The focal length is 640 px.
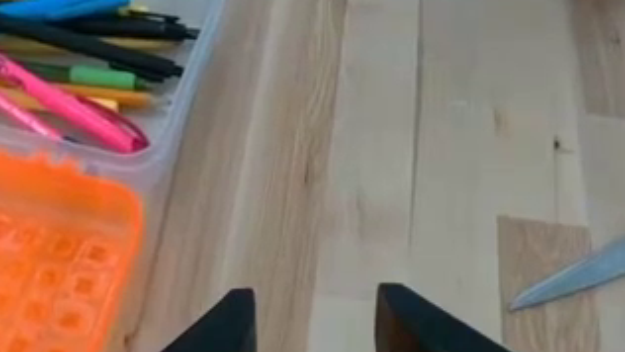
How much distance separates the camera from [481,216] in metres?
0.328

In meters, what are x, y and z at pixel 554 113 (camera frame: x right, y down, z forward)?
(0.134, -0.034, 0.368)

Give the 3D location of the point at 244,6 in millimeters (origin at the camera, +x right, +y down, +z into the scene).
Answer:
(-42, -101, 387)

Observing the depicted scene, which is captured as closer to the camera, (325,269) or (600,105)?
(325,269)

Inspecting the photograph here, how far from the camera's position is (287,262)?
0.993 feet

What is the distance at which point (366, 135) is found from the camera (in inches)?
13.64

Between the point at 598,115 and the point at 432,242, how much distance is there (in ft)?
0.431

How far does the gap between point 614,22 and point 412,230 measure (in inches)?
8.01

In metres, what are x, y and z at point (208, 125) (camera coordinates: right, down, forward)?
(-0.056, -0.027, 0.340)

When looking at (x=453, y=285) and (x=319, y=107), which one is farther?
(x=319, y=107)

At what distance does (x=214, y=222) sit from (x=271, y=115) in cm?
7.1

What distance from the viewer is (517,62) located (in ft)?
1.264

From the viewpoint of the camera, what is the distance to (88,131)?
0.312 m

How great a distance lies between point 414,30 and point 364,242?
14.6cm

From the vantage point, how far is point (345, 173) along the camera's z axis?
333mm

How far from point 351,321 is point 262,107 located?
4.98 inches

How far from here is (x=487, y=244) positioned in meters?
0.320

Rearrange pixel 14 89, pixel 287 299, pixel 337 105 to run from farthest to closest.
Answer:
pixel 337 105 > pixel 14 89 > pixel 287 299

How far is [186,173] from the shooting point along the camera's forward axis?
32.3 cm

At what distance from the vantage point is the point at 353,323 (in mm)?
291

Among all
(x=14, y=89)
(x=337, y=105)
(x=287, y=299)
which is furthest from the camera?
(x=337, y=105)

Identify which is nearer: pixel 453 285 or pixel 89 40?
pixel 453 285

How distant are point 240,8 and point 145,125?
0.102 metres
